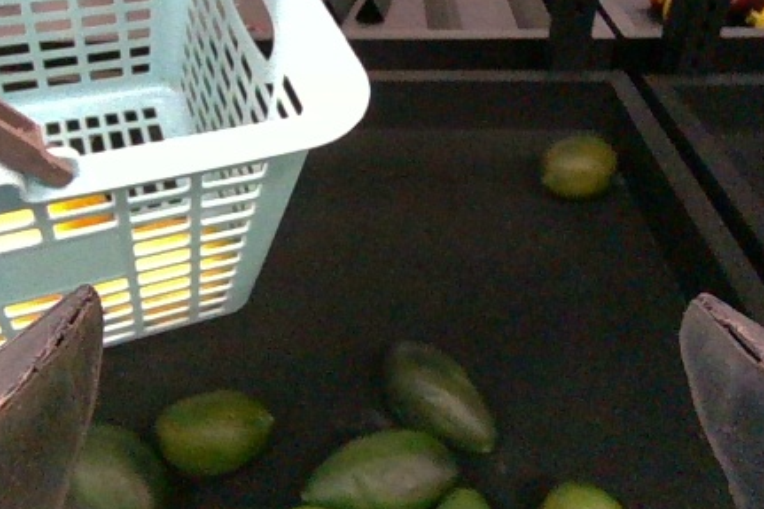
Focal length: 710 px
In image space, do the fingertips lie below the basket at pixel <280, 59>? Yes.
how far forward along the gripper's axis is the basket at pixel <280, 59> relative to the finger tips Still 23.8 centimetres.
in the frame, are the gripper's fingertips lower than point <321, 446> No.
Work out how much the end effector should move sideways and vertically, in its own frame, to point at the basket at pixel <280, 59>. Go 3.4 centimetres left and 5.8 centimetres down.
